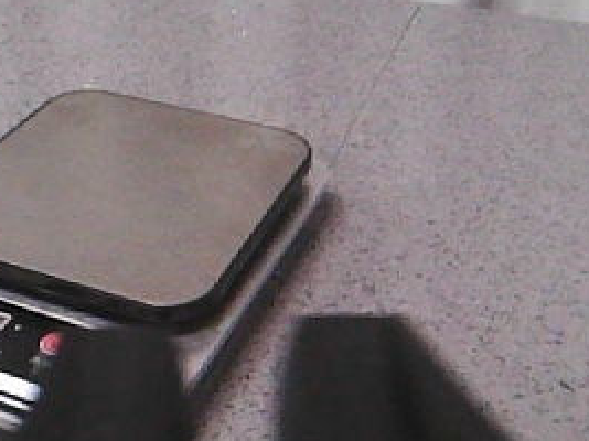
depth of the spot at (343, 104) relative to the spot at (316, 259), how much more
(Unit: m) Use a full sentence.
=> Seen from the camera, the spot at (343, 104) lies further off than the spot at (316, 259) by about 0.123 m.
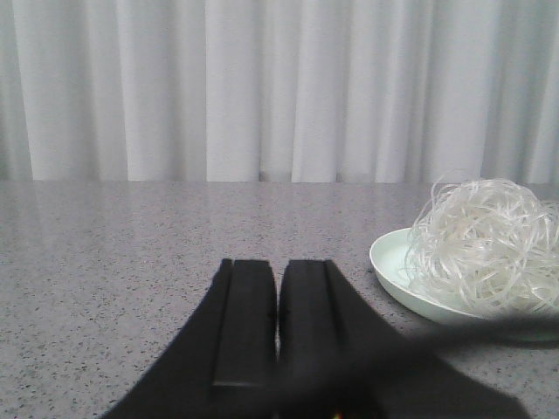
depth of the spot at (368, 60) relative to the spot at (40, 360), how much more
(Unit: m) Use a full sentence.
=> Seen from the camera, the spot at (368, 60) lies further off than the spot at (40, 360) by about 0.437 m.
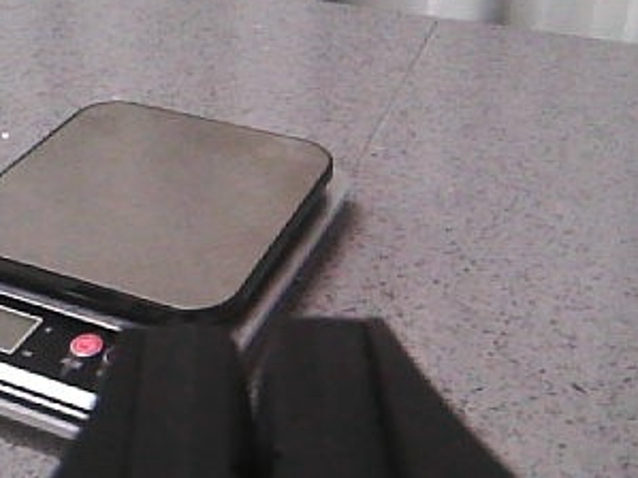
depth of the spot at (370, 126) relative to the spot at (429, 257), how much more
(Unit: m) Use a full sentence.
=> Seen from the camera, the spot at (370, 126) lies further off than the spot at (429, 257) by about 0.103 m.
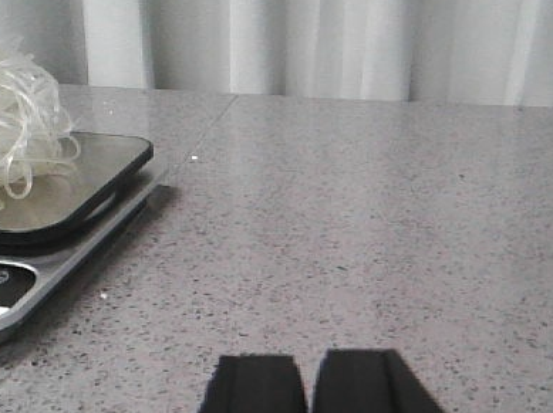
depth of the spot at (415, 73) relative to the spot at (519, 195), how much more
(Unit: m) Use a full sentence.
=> Seen from the camera, the spot at (415, 73) lies further off than the spot at (519, 195) by about 0.241 m.
